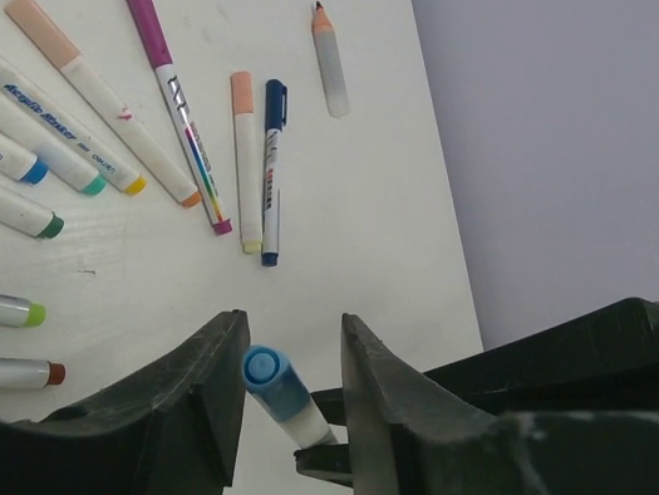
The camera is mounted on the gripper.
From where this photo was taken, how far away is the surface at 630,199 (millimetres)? Approx. 655 mm
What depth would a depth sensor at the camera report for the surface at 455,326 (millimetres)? Approx. 650 mm
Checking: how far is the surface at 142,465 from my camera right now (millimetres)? Approx. 55 mm
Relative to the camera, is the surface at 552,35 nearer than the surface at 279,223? No
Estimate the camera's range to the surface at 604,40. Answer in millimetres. Approx. 649 mm
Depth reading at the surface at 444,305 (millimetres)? Approx. 627 mm
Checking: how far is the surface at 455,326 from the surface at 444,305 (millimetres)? Approx. 42 mm
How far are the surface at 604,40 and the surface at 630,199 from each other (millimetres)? Approx. 205 mm
